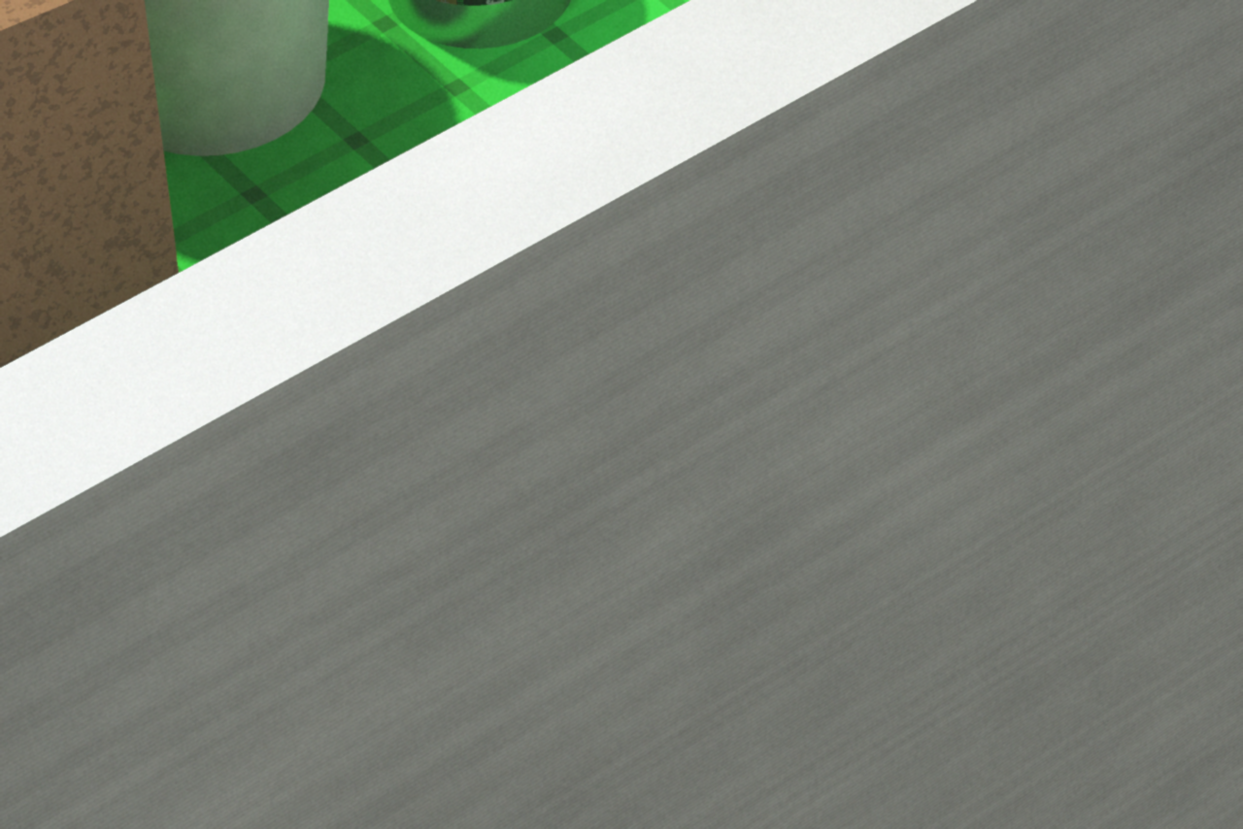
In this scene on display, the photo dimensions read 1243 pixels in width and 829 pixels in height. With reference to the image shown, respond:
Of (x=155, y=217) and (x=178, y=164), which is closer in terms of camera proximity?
(x=155, y=217)

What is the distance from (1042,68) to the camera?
1.818 feet

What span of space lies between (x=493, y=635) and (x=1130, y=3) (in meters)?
0.10

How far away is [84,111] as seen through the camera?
1.06m

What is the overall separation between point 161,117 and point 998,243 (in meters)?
0.69

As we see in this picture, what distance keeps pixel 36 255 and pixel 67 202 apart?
0.58 inches

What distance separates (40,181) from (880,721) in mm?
483

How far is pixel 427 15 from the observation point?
4.173 feet

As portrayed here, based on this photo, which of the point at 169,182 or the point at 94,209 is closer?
the point at 94,209

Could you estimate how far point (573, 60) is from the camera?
127.1 cm

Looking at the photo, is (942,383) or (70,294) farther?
(70,294)

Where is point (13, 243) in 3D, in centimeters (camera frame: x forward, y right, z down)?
(106.9, -13.4, -3.8)

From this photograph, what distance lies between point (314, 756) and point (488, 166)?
7.1 centimetres

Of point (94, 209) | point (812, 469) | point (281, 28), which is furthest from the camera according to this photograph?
point (281, 28)

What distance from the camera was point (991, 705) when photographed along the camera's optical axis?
63.1 cm

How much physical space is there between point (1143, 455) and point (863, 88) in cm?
10.2

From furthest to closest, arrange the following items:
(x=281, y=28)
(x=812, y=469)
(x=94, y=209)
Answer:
(x=281, y=28) → (x=94, y=209) → (x=812, y=469)

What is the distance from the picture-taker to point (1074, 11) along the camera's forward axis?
0.55 metres

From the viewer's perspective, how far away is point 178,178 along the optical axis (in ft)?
4.08

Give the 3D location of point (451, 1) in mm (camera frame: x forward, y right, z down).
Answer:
(1265, -44, -107)

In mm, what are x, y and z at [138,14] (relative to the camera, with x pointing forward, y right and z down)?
(1047, -104, -86)

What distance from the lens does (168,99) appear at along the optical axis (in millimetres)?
1233

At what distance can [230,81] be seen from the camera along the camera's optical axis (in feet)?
4.03
